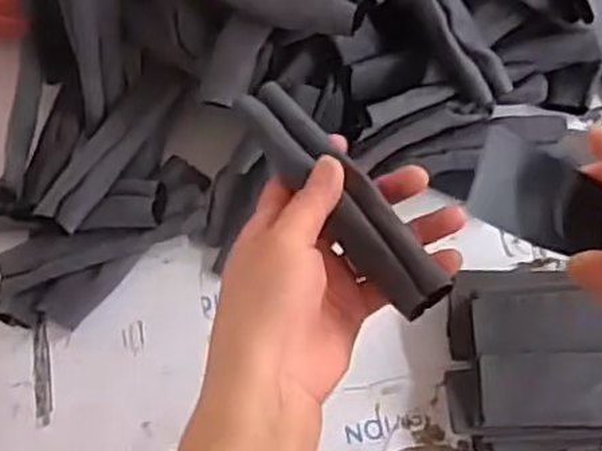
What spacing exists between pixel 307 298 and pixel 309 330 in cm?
1.5

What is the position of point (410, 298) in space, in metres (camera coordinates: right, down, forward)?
(0.054, 0.036, 0.379)

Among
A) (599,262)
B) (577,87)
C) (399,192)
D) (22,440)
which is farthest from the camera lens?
(577,87)

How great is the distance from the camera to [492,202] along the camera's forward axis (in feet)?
1.091

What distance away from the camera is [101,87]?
23.07 inches

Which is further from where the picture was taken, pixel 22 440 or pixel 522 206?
pixel 22 440

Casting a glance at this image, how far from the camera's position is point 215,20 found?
1.810ft

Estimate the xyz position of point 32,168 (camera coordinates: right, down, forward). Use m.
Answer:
(-0.193, -0.041, 0.561)

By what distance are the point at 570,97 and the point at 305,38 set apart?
217 mm

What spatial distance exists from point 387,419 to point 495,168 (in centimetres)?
24.0

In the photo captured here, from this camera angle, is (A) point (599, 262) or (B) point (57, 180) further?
(B) point (57, 180)

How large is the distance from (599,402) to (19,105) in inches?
18.34

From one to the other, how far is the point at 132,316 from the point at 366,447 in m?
0.187

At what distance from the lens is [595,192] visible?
0.343m

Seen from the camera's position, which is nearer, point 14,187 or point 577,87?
point 14,187

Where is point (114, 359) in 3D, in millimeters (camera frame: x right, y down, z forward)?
(-129, 93, 542)

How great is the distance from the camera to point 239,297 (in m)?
0.349

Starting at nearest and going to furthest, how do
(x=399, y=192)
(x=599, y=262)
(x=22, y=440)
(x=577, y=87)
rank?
(x=599, y=262)
(x=399, y=192)
(x=22, y=440)
(x=577, y=87)

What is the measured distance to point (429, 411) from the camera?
51.8cm

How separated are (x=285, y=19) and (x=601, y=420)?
0.326 metres

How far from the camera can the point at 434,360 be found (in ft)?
1.736

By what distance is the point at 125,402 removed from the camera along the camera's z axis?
0.530 meters

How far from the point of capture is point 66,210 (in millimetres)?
539
